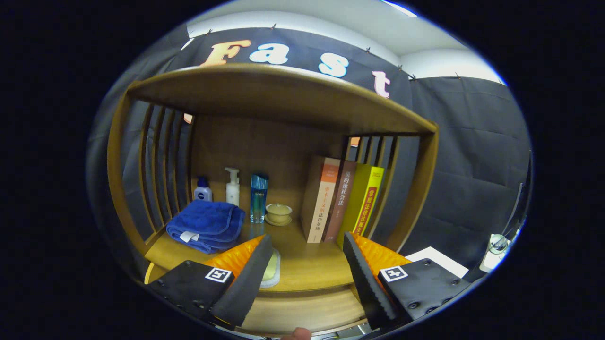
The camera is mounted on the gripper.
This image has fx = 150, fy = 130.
distance from camera to the white pump bottle near (232, 186)?
Close to 451 mm.
Estimate depth: the small blue-capped bottle near (203, 190).
It's 420 mm away.
How far from the camera would you say the tall blue bottle near (258, 198) is?
Approximately 459 mm.
Need the farther of the folded blue towel near (206, 225) and the wooden slat-sided cabinet near (264, 94) from the camera.
The folded blue towel is deeper.
